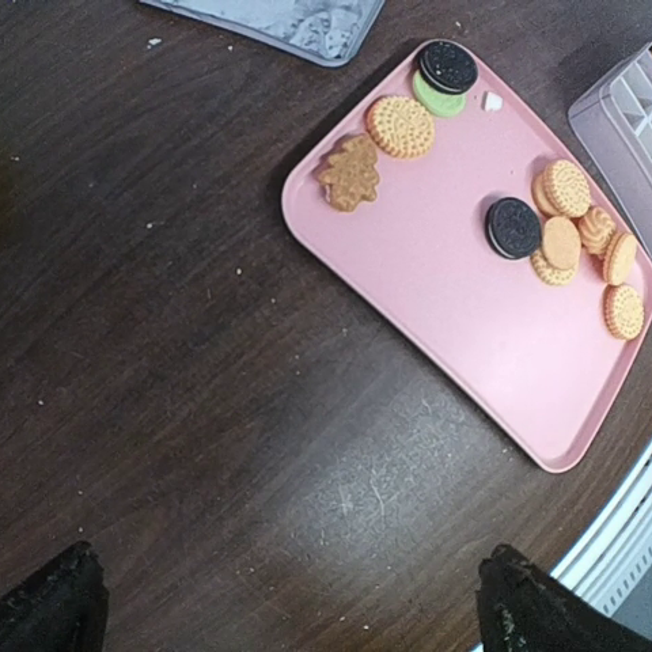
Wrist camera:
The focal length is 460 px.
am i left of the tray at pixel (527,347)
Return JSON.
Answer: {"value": true}
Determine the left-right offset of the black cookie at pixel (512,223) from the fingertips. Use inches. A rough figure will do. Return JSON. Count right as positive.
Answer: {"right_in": 6}
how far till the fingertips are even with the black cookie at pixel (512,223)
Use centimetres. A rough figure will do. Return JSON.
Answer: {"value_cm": 24}
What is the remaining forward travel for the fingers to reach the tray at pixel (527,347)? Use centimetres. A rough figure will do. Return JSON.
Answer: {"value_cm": 22}
